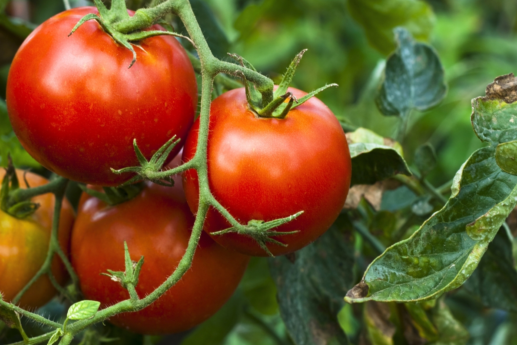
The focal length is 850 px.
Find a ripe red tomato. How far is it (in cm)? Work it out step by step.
Location: (96, 98)
Edge pixels: (6, 93), (195, 103)
Size in pixels = √((195 − 6)² + (103 − 93)²) = 189 px
Physical size ≈ 7.1 cm
Depth = focal length × physical size ÷ size in pixels = 850 × 7.1 ÷ 189 = 31.9 cm
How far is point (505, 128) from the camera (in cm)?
32.4
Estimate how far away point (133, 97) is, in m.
0.313
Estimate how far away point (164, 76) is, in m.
0.319
